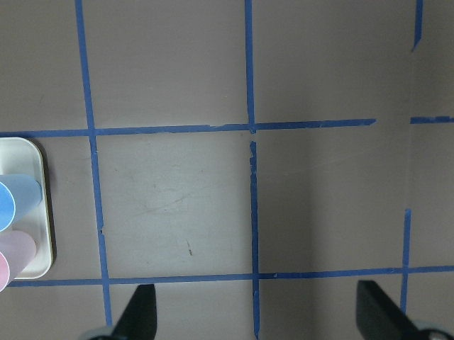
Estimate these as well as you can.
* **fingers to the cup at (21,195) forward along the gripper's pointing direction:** 12 in.
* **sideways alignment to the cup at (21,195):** Left by 12 in.
